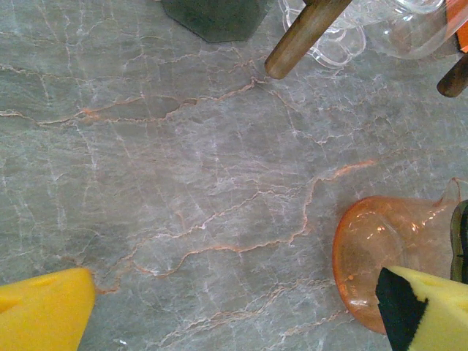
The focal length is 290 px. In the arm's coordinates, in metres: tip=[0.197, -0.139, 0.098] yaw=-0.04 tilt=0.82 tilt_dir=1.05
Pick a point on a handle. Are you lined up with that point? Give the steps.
Handle: pixel (317, 16)
Where the gripper would land, going straight down: (169, 268)
Gap right in the picture: about 0.063 m
Gap up in the picture: about 0.144 m
Picture right, in the arm's axes = (cos(yaw), sin(yaw)) = (cos(-0.04), sin(-0.04)) = (0.999, -0.040)
Picture up, in the arm's axes = (-sin(yaw), cos(yaw)) = (0.040, 0.999)
Move = gap right * picture right + gap up * picture up = 0.063 * (0.999, -0.040) + 0.144 * (0.040, 0.999) = (0.069, 0.141) m
Target = tip + move = (0.197, -0.139) + (0.069, 0.141) = (0.266, 0.002) m
Length of the move = sqrt(0.069^2 + 0.141^2) = 0.157 m
Lined up (within 0.02 m)? 0.157 >= 0.02, so no
